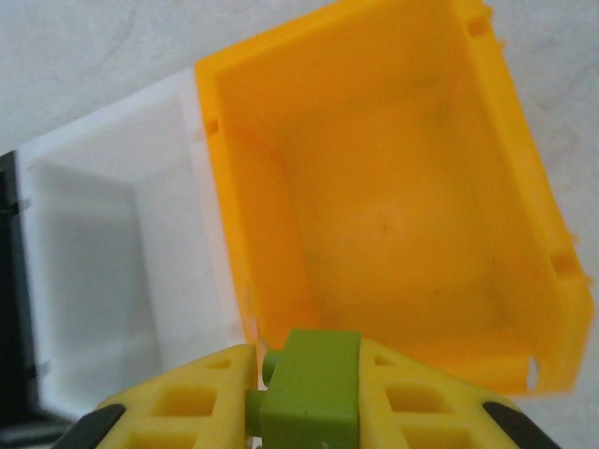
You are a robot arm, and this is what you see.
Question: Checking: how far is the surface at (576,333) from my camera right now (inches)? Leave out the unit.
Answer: 4.8

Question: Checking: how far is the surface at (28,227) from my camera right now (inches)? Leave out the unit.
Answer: 7.8

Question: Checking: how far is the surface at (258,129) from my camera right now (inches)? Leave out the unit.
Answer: 7.8

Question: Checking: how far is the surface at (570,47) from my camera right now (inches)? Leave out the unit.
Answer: 7.5

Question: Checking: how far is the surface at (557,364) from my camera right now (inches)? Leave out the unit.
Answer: 5.5

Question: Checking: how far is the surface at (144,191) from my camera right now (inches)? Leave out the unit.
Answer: 10.4

